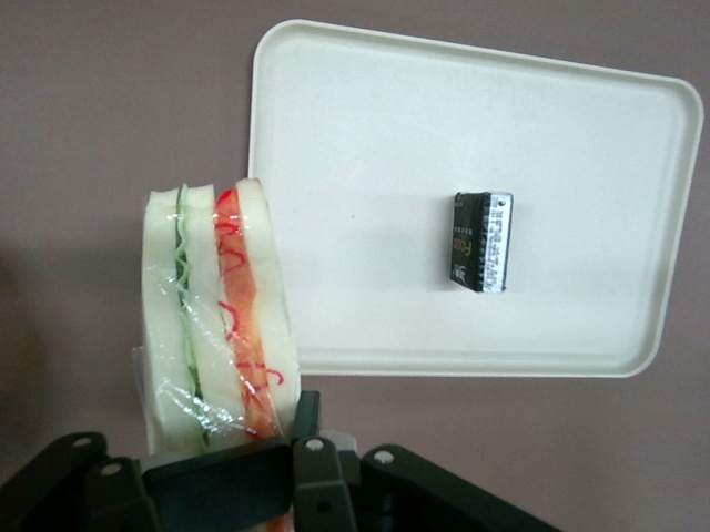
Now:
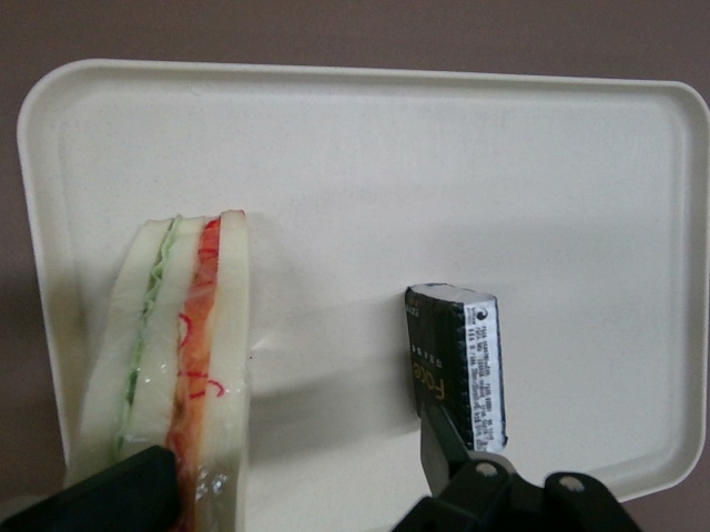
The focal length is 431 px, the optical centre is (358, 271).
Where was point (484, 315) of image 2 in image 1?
[503, 203]
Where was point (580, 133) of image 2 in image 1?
[598, 107]
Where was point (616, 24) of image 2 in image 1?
[640, 31]
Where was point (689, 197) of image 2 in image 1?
[677, 168]
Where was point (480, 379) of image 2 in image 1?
[494, 243]
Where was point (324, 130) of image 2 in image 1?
[421, 80]
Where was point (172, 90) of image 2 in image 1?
[336, 43]
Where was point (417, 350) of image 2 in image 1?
[458, 229]
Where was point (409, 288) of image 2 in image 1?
[459, 192]
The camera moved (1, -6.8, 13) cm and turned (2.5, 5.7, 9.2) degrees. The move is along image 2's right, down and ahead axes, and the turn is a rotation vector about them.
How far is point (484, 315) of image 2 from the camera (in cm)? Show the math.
Match in image 1: (503, 203)
Lens distortion: small
With the camera's turn undone = (503, 203) rotated by (-2.5, -5.7, -9.2) degrees = (445, 205)
Shift in y = 205 - 315 = -110 px
Pixels from centre = 205 - 271 = -66 px
Depth = (focal length × move down - pixels from centre × move ahead) / shift = (431 × (-6.8) - (-66) × 13) / (-110) = (-2930.8 - (-858)) / (-110) = -2072.8 / (-110) = 18.8 cm
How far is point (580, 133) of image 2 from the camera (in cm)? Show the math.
Match in image 1: (598, 107)
Lens distortion: small
With the camera's turn undone = (598, 107) rotated by (-2.5, -5.7, -9.2) degrees = (516, 104)
Shift in x = 516 - 580 = -64 px
Pixels from centre = 516 - 358 = 158 px
Depth = (focal length × move right - pixels from centre × move ahead) / shift = (431 × 1 - 158 × 13) / (-64) = (431 - 2054) / (-64) = -1623 / (-64) = 25.4 cm
